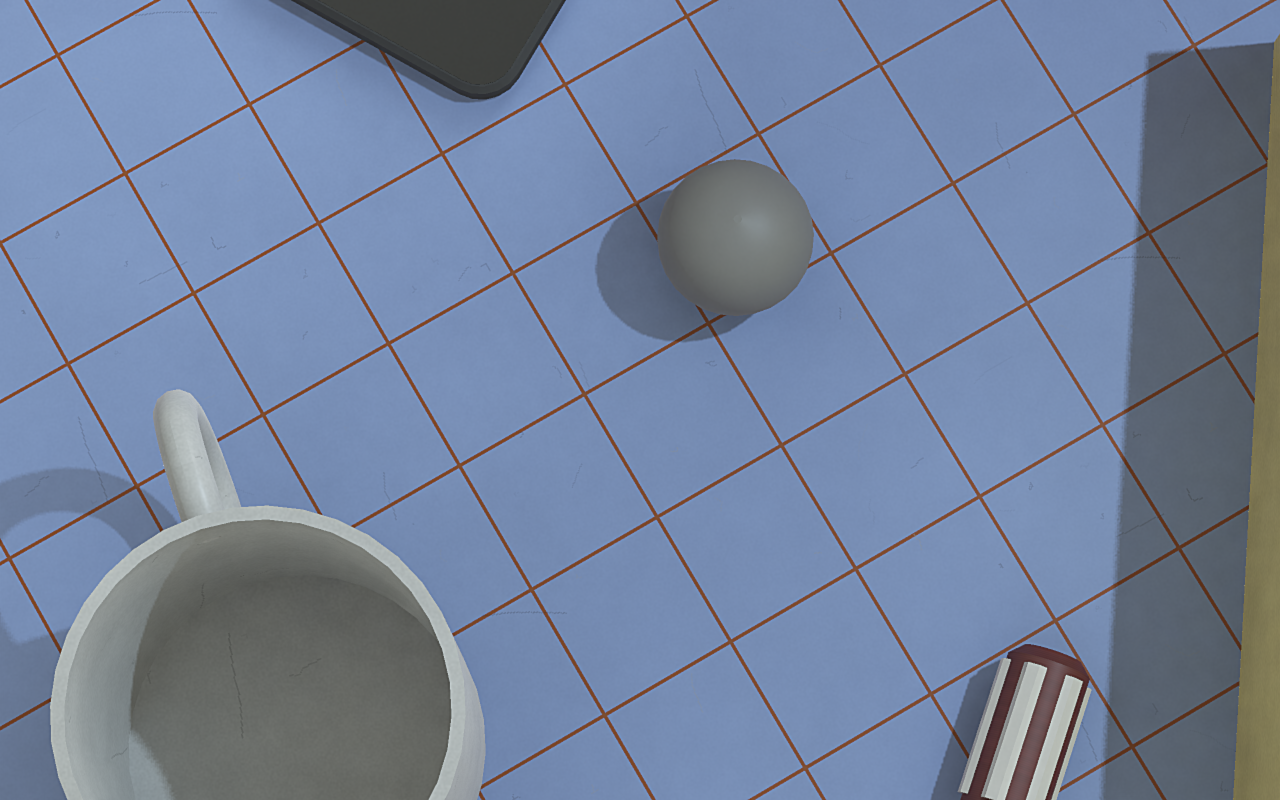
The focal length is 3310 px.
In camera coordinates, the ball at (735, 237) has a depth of 77.8 cm.
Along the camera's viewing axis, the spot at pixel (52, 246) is 81.6 cm out.
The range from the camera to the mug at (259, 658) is 79.3 cm.
